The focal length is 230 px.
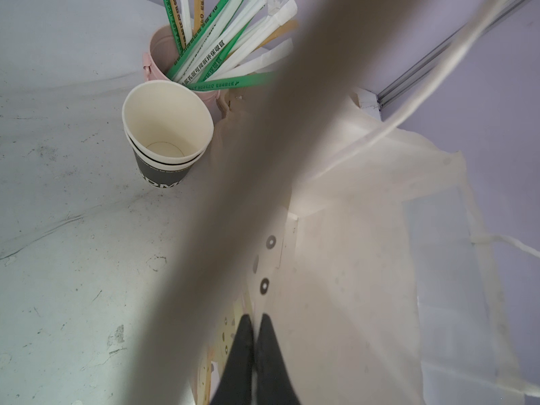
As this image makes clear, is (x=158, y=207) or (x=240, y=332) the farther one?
(x=158, y=207)

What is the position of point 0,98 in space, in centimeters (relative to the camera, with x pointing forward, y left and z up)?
(26.4, 34.1, 12.4)

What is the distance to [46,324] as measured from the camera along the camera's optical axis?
0.772 feet

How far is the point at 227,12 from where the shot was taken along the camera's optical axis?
0.843 ft

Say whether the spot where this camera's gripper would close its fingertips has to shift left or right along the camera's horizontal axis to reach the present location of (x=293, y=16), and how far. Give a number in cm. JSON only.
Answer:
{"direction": "right", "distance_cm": 3.1}

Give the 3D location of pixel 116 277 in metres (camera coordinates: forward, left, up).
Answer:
(0.276, 0.195, -0.089)

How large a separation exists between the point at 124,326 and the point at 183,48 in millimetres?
340

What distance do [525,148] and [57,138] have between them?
794 millimetres

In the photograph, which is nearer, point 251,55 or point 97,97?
point 251,55

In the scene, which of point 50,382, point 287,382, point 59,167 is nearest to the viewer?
point 287,382

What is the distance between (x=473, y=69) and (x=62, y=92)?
2.631 ft

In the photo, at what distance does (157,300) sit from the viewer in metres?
0.292

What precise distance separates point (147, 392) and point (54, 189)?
25.7cm

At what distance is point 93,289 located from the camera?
0.863ft

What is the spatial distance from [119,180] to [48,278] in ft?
0.437

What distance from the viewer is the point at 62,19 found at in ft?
1.057

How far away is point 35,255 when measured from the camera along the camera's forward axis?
24.5 cm

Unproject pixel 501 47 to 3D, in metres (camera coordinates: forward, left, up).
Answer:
(0.503, -0.482, 0.304)

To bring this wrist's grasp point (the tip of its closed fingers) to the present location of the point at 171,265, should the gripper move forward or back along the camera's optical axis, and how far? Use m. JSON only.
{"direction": "forward", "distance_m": 0.216}

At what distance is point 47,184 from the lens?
0.266 meters

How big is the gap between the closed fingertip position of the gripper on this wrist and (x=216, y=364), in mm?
56

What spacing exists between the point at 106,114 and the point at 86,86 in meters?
0.048

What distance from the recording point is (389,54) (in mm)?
598

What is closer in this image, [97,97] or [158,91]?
[158,91]

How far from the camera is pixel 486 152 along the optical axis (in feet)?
1.698

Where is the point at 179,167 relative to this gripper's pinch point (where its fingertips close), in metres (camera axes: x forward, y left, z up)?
(0.153, 0.095, 0.086)

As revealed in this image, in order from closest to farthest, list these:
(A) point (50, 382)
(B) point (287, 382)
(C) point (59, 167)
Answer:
(B) point (287, 382)
(A) point (50, 382)
(C) point (59, 167)
